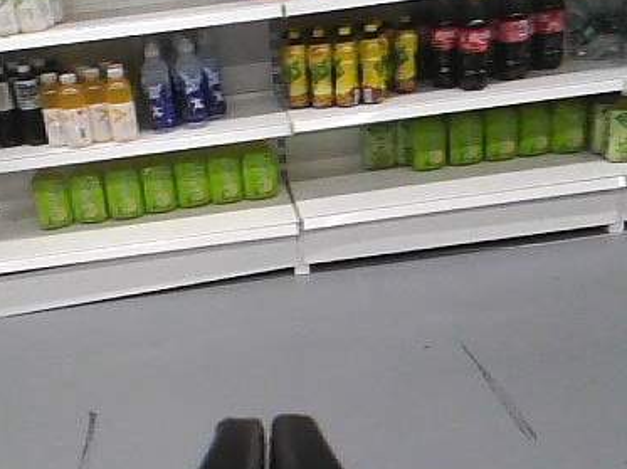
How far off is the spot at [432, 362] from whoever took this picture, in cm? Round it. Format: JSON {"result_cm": 187}
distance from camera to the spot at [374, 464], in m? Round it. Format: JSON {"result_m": 1.56}
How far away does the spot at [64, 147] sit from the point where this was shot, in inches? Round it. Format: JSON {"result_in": 86}
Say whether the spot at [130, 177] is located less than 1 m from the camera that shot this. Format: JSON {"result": false}
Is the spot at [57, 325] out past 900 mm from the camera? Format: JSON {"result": true}
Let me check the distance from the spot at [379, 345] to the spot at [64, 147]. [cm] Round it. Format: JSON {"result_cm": 98}
